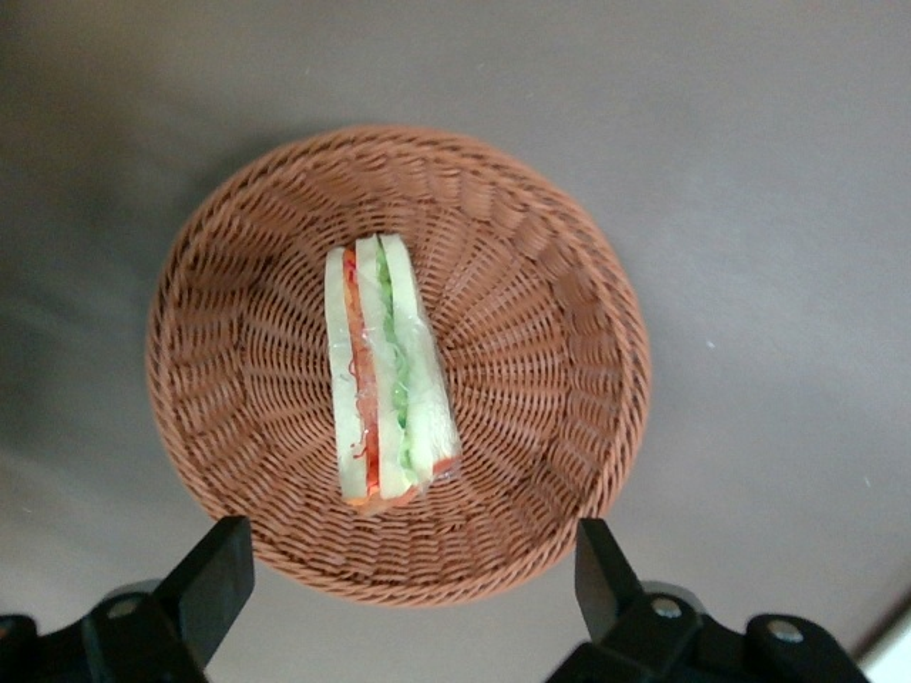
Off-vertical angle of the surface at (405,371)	55 degrees
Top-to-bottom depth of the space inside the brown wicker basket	1.7 inches
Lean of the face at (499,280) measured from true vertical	84 degrees
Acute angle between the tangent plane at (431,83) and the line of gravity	90 degrees
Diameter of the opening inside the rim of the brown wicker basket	10.7 inches
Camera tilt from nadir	15 degrees
